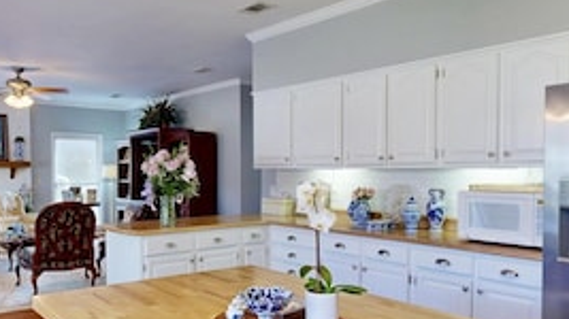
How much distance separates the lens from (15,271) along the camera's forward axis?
644cm

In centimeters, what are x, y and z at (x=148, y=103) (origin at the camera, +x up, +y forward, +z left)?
(105, 970, 264)

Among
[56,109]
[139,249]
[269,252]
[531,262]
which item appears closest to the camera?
[531,262]

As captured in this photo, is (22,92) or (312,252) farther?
(22,92)

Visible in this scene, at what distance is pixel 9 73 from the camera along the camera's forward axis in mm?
6840

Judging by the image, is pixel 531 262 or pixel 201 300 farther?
pixel 531 262

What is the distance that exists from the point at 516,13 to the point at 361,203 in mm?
1673

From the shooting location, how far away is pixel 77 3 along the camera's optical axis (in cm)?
405

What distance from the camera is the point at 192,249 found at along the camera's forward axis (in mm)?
4037

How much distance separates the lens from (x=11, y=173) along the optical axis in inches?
361

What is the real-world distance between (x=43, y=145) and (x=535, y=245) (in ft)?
29.6

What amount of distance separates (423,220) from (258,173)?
3844 millimetres

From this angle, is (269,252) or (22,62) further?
(22,62)

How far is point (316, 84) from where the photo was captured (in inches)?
180

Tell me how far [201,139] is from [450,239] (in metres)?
4.85

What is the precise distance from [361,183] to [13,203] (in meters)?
6.54

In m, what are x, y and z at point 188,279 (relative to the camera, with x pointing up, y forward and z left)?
(-0.54, 2.24, 0.44)

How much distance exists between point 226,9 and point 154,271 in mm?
2214

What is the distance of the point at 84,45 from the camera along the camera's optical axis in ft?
17.7

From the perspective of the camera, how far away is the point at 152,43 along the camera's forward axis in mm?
5385

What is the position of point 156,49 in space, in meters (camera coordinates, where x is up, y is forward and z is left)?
(1.19, 5.66, 1.44)

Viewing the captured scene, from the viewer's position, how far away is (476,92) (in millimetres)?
3510

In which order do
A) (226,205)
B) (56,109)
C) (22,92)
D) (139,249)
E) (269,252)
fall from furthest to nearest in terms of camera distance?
1. (56,109)
2. (226,205)
3. (22,92)
4. (269,252)
5. (139,249)
